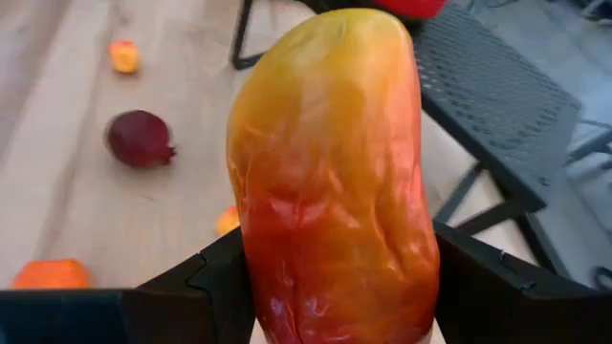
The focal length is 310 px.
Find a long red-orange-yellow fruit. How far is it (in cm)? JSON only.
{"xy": [330, 182], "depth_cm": 6.6}
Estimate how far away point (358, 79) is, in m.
0.067
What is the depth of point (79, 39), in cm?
31.9
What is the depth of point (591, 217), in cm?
202.0
